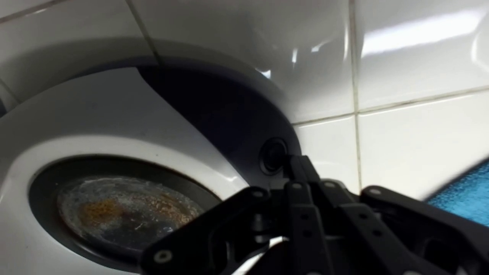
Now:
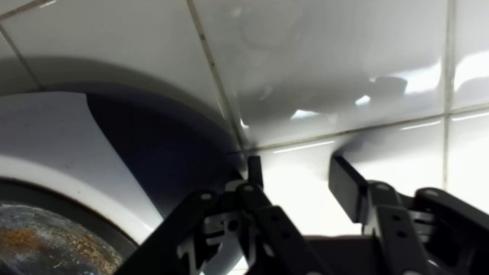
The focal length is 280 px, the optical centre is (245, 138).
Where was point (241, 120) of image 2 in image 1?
hidden
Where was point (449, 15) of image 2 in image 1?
[352, 40]
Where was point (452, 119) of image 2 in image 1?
[360, 115]
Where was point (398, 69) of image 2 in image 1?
[317, 79]
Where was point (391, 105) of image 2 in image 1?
[314, 106]
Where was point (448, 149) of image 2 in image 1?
[359, 137]
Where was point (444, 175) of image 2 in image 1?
[358, 155]
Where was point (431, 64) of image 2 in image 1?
[341, 76]
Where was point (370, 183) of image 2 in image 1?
on the gripper
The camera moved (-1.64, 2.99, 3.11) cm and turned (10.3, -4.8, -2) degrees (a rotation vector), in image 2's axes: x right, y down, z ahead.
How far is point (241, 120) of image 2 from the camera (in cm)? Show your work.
Match in image 1: hidden, so can't triangulate
Depth by eye: about 16.4 cm
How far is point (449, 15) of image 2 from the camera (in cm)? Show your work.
Match in image 1: (352, 40)
Lens distortion: small
Without the rotation = (352, 40) rotated by (-10.3, 4.8, 2) degrees = (377, 95)
Disparity in y = 95 - 15 = 80 px
Pixels from centre = 95 - 138 = -43 px
Depth = (focal length * move down - pixels from centre * move ahead) / disparity = (280 * 2.99 - (-43) * 3.11) / 80 = (837.2 - (-133.73)) / 80 = 970.93 / 80 = 12.1 cm
